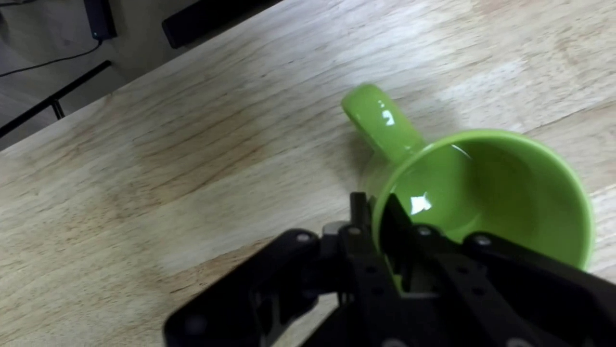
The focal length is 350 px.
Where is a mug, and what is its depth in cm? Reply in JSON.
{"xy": [482, 181], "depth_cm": 21.7}
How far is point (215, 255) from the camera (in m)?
0.26
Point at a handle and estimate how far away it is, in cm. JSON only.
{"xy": [383, 126], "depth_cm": 17.1}
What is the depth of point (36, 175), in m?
0.27
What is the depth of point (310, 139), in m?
0.24
